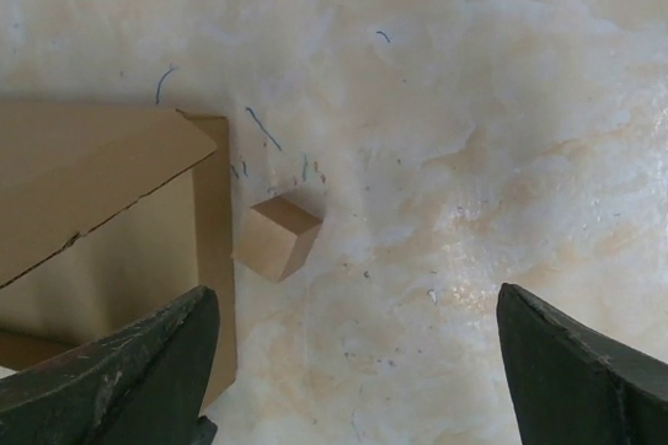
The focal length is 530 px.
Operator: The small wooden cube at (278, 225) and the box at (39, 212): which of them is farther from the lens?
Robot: the small wooden cube
